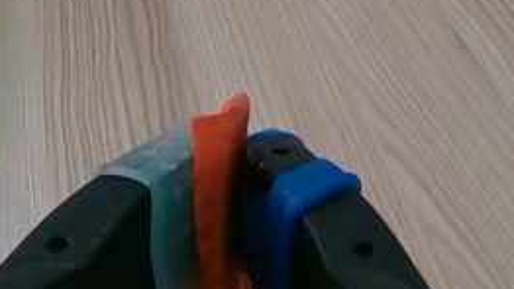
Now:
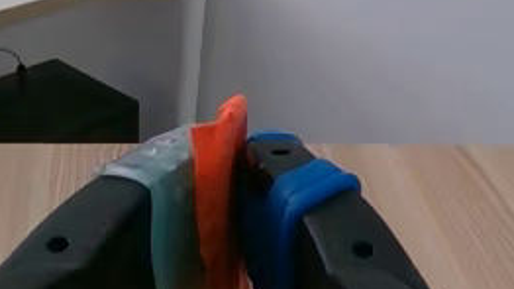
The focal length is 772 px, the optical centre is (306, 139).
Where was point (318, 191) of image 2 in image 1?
on the gripper
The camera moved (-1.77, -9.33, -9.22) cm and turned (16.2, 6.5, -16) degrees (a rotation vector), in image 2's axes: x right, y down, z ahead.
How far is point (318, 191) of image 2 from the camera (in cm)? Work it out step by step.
Same point in image 1: it moves with the camera, so can't triangulate
Estimated depth ≈ 9.7 cm
